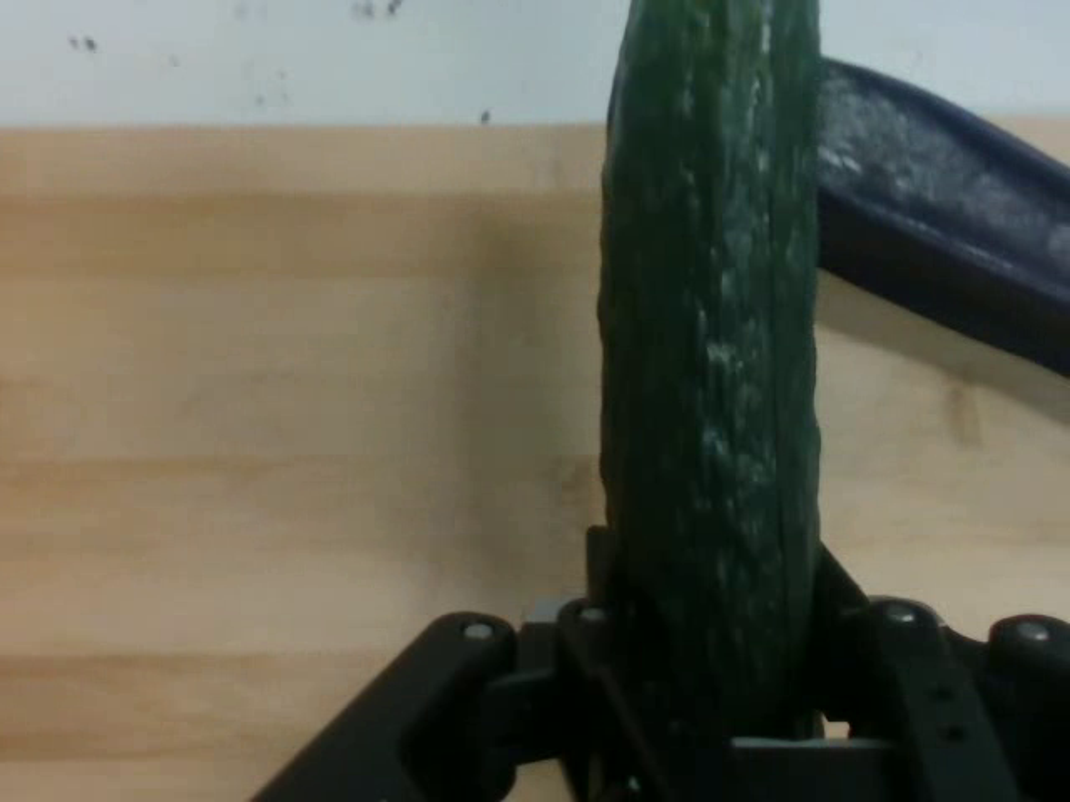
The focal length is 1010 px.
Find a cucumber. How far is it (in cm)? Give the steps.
Position in the image: (711, 441)
Edge pixels: (604, 366), (814, 367)
Span in pixels = sqrt((814 - 604)^2 + (367 - 366)^2) = 210 px
Actual span ≈ 3.0 cm
Distance from the camera = focal length * actual span / span in pixels = 1010 * 3.0 / 210 = 14.4 cm
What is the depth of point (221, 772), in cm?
24.1
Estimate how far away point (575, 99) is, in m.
0.29
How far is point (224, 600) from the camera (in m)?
0.25
